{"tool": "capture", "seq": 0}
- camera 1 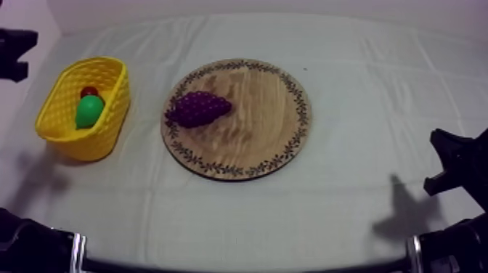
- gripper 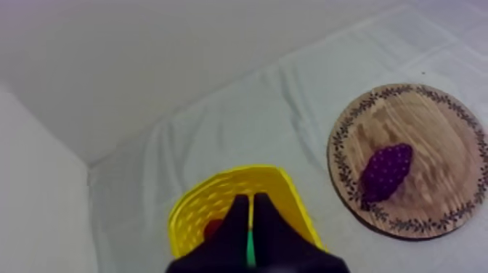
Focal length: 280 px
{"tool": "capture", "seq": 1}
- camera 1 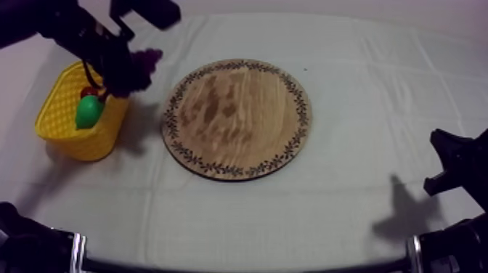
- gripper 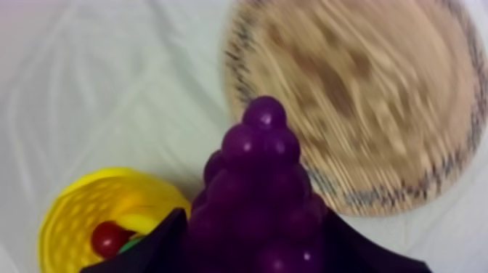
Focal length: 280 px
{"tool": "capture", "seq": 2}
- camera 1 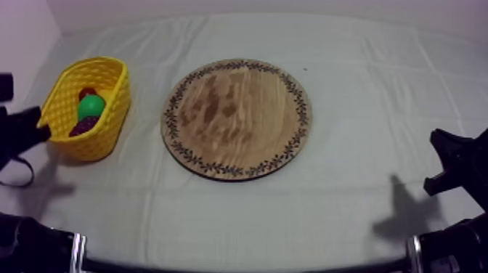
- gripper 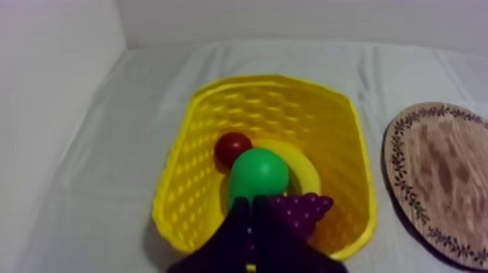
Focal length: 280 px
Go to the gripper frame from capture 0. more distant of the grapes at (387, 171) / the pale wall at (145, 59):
pale wall
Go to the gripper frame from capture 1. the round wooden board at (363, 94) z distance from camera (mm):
290
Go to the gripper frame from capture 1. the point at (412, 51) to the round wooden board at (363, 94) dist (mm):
87
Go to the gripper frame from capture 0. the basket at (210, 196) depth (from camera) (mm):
437
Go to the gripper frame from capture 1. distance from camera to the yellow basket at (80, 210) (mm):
264
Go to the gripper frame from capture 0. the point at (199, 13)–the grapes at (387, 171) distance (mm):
496
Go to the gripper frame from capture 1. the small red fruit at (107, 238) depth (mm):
292
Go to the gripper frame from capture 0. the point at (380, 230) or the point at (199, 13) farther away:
point at (199, 13)
